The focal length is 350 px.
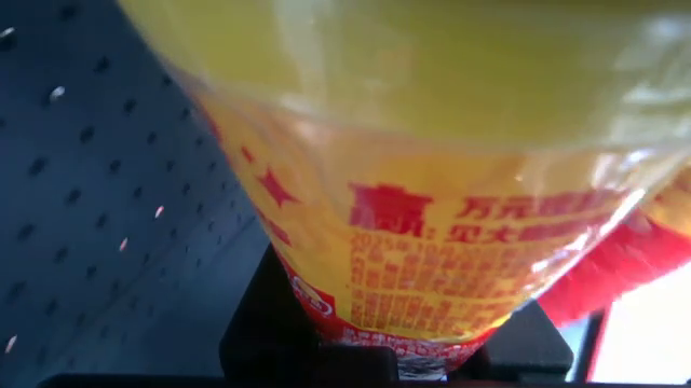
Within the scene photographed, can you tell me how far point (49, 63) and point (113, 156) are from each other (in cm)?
5.3

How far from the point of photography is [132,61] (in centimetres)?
16.8

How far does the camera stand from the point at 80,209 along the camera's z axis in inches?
7.12

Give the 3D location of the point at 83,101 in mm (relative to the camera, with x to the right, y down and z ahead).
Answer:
(-118, -44, 158)

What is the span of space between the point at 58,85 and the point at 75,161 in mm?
37

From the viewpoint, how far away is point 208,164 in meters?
0.244

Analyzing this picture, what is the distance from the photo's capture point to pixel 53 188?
165 mm

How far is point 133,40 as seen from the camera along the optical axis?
0.534ft

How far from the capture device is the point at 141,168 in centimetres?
20.0

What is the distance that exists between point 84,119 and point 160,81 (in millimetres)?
41

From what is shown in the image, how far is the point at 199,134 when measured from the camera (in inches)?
8.82

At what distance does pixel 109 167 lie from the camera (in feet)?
0.602

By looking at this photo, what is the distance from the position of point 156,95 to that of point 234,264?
17.9cm

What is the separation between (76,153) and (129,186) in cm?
3.7

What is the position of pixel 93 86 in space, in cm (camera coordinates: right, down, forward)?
(-11.4, -5.1, 15.8)

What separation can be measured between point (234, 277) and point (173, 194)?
0.406 feet

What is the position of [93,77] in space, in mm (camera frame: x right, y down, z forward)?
(-112, -54, 156)

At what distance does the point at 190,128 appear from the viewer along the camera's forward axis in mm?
216
